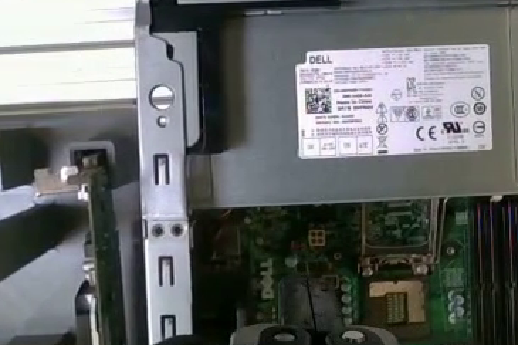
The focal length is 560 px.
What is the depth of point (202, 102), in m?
0.210
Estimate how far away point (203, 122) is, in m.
0.210
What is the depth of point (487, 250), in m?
0.363
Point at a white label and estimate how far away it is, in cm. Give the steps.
Position in the image: (372, 101)
Opposite edges: (298, 105), (489, 97)
Size in pixels = sqrt((489 - 298)^2 + (105 - 97)^2) = 191 px
Real size ≈ 7.7 cm
Distance from the camera = focal length * real size / size in pixels = 560 * 7.7 / 191 = 22.6 cm
